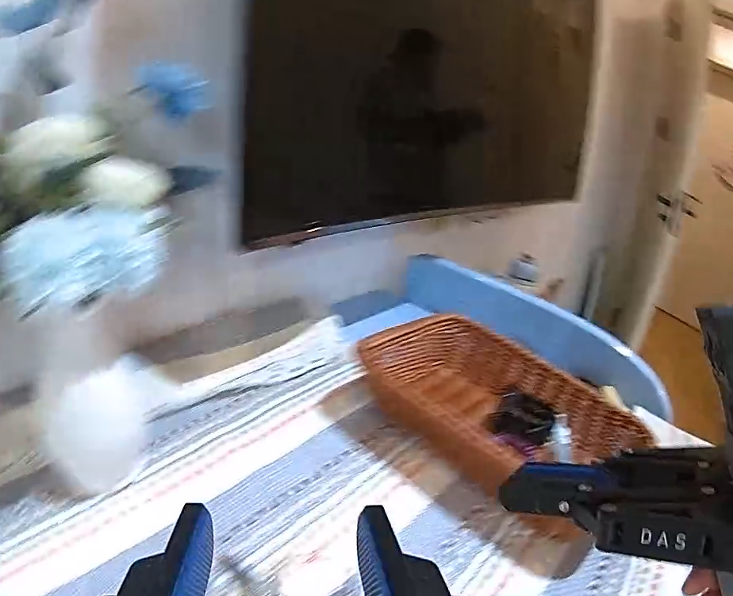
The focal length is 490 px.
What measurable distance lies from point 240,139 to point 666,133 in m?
2.304

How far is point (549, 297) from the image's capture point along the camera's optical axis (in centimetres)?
129.0

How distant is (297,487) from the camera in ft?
1.236

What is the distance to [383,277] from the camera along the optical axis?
777mm

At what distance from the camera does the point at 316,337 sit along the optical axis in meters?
0.572

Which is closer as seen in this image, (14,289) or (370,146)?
(14,289)

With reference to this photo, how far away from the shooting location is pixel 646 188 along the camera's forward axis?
1.957 m

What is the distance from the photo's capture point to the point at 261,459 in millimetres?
400

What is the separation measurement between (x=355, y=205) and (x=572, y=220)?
1253mm

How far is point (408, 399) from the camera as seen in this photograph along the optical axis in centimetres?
41.1

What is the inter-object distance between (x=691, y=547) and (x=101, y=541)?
36.6cm

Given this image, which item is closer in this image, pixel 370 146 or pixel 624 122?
pixel 370 146

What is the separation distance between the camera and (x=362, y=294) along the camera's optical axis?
29.44 inches

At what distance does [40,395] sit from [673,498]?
394 millimetres

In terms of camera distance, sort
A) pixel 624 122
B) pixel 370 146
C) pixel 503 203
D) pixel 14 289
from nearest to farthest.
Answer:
pixel 14 289 → pixel 370 146 → pixel 503 203 → pixel 624 122

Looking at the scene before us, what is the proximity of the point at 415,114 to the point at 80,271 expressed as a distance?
0.400 m

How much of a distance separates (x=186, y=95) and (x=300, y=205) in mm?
150

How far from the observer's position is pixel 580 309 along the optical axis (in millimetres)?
2190

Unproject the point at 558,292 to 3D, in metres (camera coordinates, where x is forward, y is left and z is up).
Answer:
(1.311, -0.546, 0.034)

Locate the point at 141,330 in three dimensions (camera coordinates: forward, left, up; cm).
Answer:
(46.5, 23.1, -2.8)

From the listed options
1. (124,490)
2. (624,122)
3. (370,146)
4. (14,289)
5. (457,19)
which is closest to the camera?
(14,289)

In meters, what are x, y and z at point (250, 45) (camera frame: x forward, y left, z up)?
(0.340, 0.081, 0.203)

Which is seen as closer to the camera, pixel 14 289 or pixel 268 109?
pixel 14 289
